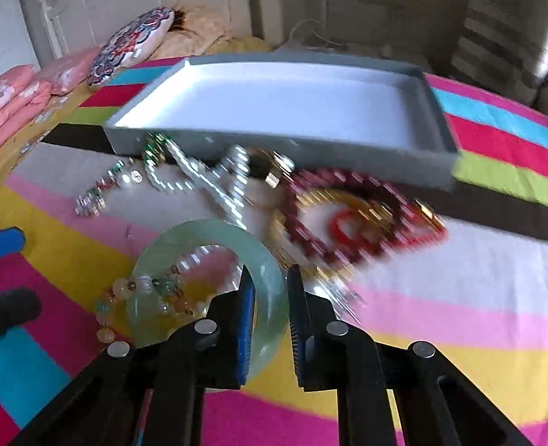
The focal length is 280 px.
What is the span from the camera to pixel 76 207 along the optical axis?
0.186 m

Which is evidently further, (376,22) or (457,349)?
(376,22)

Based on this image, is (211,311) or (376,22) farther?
(376,22)

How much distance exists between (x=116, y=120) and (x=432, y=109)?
295 mm

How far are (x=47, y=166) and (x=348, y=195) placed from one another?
326 mm

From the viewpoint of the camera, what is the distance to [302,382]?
0.064 meters

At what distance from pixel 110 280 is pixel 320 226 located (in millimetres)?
135

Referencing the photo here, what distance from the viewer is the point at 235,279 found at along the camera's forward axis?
0.148m

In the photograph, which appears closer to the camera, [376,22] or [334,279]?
[334,279]

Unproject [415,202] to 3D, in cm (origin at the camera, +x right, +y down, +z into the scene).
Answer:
(9.1, -1.2, 16.4)

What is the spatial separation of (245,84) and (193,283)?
241 millimetres

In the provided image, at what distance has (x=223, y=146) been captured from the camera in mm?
192

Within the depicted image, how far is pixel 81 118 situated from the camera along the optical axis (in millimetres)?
313

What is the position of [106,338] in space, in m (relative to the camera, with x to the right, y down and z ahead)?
(-0.094, 0.066, 0.128)

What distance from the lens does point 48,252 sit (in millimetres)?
169

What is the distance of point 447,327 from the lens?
121 millimetres

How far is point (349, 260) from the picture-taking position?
13.8cm

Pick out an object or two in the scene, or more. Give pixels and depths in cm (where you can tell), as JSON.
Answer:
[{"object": "grey shallow box", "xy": [281, 141], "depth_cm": 17.7}, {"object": "dark red bead bracelet", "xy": [340, 214]}, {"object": "pale green jade bangle", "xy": [195, 241]}, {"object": "pearl necklace", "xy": [218, 181]}, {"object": "striped bed cover", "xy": [472, 314], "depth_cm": 12.2}]
